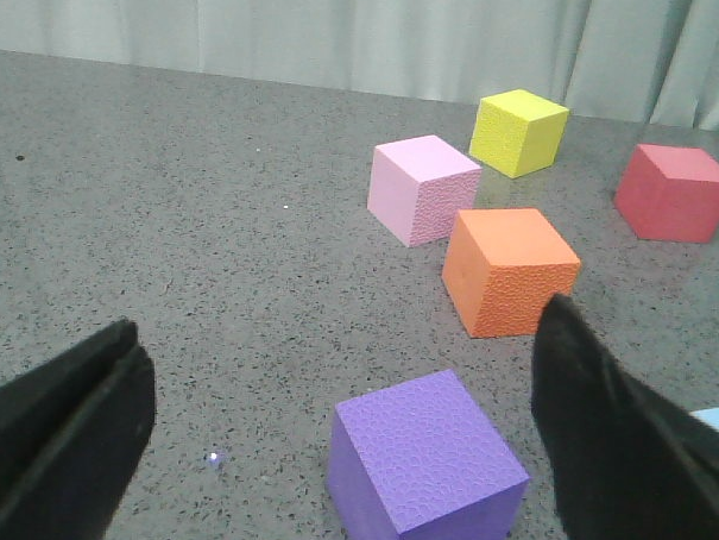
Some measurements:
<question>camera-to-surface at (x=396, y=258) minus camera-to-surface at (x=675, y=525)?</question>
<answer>369 mm</answer>
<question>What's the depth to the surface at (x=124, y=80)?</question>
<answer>656 mm</answer>
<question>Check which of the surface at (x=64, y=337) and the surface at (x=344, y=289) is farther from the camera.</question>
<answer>the surface at (x=344, y=289)</answer>
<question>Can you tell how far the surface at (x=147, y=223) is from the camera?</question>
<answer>444 mm</answer>
